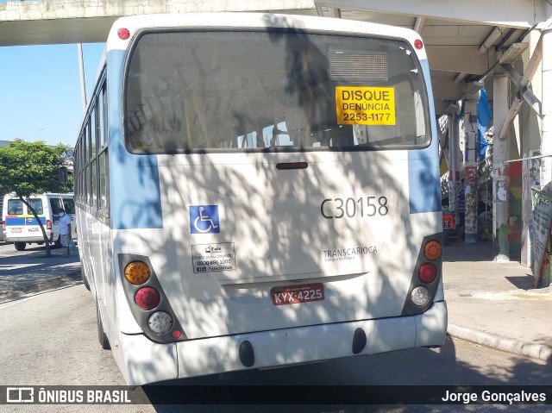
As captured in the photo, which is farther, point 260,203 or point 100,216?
point 100,216

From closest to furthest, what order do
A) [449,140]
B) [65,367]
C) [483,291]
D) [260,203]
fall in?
[260,203] → [65,367] → [483,291] → [449,140]

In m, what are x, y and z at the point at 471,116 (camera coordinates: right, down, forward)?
(7.19, -3.30, 22.53)

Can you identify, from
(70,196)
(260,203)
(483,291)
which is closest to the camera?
(260,203)

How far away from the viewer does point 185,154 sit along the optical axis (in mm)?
4570

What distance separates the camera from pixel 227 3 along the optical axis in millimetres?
14523

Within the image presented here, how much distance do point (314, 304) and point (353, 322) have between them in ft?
1.17

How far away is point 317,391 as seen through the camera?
5.73 meters

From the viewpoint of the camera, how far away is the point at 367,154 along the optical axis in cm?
502

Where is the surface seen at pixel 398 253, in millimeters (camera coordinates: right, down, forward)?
(1002, 389, 5027)

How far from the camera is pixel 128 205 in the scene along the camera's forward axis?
4.42 metres

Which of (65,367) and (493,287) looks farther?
(493,287)

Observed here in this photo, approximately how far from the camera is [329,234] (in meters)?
4.88

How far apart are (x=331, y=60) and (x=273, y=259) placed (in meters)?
1.70

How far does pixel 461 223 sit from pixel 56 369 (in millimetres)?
19319

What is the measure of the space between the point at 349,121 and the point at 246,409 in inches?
103

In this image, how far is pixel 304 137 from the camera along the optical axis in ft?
16.1

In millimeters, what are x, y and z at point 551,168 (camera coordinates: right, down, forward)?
(4913, -677, 10922)

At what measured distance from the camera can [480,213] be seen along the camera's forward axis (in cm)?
2391

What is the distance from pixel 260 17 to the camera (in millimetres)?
4871

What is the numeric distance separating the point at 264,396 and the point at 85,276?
288 inches

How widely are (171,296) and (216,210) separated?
2.32 feet

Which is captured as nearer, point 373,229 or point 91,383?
point 373,229
